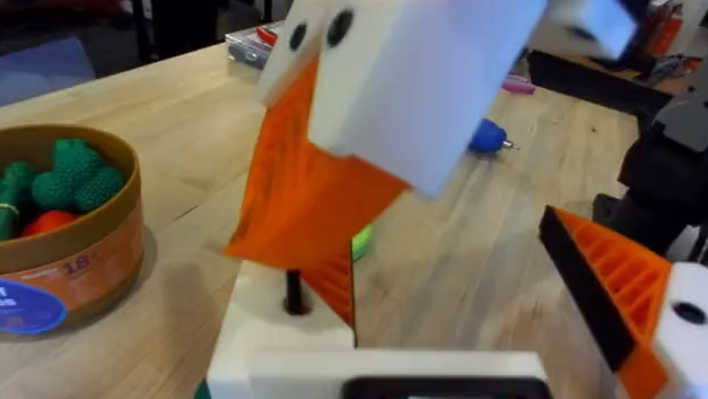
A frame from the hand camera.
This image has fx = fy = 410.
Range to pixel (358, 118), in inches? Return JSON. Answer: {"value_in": 3.8}
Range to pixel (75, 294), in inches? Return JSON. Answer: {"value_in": 10.7}
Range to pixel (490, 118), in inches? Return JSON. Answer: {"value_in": 28.0}
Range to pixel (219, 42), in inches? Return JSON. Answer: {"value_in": 91.6}
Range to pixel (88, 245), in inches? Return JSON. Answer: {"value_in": 10.1}
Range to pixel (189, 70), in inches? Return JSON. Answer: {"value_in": 26.6}
